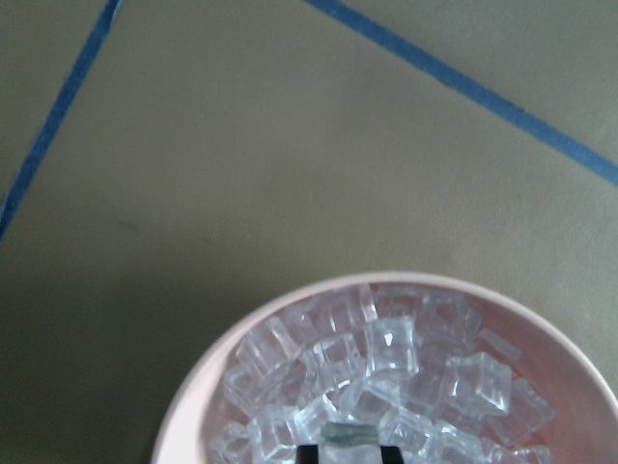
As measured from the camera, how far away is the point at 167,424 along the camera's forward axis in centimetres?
17.7

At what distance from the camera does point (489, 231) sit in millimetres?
269

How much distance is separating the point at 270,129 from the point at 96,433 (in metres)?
0.225

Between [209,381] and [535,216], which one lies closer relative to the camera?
[209,381]

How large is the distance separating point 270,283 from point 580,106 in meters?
0.212

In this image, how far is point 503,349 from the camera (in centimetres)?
21.6

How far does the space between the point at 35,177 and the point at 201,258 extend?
115 millimetres

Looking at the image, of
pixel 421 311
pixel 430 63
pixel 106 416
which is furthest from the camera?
pixel 106 416

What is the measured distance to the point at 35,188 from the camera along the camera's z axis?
277 millimetres

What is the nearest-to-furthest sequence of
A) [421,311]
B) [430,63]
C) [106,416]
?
[421,311]
[430,63]
[106,416]

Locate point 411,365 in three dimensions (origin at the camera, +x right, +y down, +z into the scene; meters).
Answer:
(0.046, 0.061, 0.203)

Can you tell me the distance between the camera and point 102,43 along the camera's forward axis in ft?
0.880

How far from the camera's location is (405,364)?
0.667 ft

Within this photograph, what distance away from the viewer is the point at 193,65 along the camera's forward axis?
26.7 centimetres

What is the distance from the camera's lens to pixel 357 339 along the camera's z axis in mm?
209

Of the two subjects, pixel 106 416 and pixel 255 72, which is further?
pixel 106 416

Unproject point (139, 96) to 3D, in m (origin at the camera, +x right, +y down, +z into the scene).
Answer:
(-0.103, -0.081, 0.270)

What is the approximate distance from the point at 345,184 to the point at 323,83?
6.1 cm

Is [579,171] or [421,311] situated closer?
[421,311]

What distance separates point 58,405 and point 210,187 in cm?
17.3

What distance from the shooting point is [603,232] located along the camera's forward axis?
26.6 cm

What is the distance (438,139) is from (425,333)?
11.9 cm

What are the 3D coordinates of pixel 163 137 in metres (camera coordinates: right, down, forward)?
(-0.089, -0.056, 0.272)
